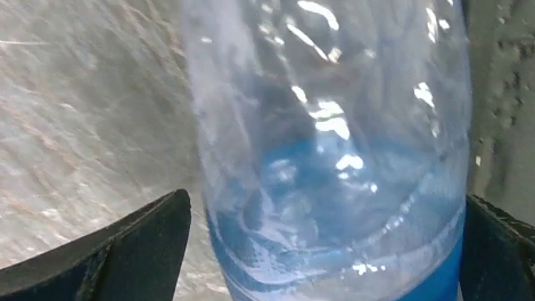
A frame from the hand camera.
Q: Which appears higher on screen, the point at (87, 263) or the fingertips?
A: The fingertips.
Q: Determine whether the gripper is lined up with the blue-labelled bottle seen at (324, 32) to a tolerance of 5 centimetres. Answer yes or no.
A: No.
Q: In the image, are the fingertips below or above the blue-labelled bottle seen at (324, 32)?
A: Below.
